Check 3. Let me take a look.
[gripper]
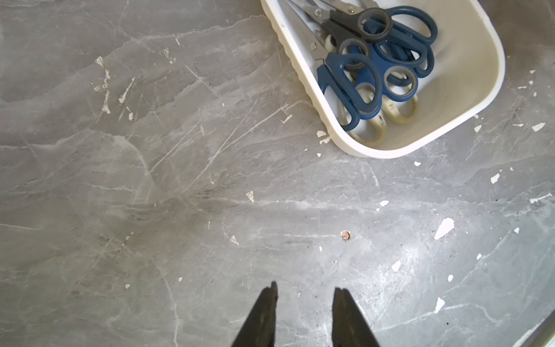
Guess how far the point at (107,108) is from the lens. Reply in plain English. Along the camera's viewing axis, the point at (107,108) is 26.0 cm out.
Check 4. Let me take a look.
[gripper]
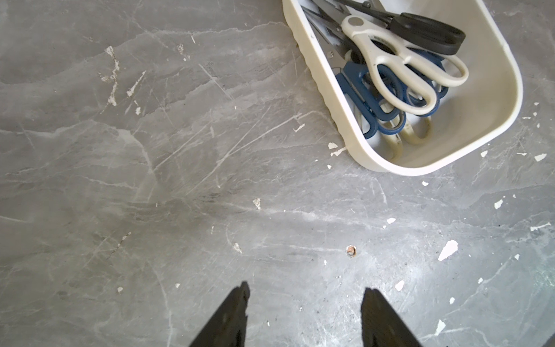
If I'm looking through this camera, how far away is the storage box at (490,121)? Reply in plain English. Looking through the camera, the storage box at (490,121) is about 18.9 cm away.
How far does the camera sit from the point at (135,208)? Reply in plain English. The point at (135,208) has a depth from the camera of 23.5 cm.
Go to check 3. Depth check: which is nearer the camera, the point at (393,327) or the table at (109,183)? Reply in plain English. Between the table at (109,183) and the point at (393,327), the nearer to the camera turns out to be the point at (393,327).
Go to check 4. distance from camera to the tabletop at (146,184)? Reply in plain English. The camera sees the tabletop at (146,184) at a depth of 23.8 cm.
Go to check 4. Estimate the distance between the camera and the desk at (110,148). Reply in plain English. The distance between the lens and the desk at (110,148) is 24.3 cm.
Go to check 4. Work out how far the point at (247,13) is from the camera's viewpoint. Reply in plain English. The depth of the point at (247,13) is 26.1 cm.
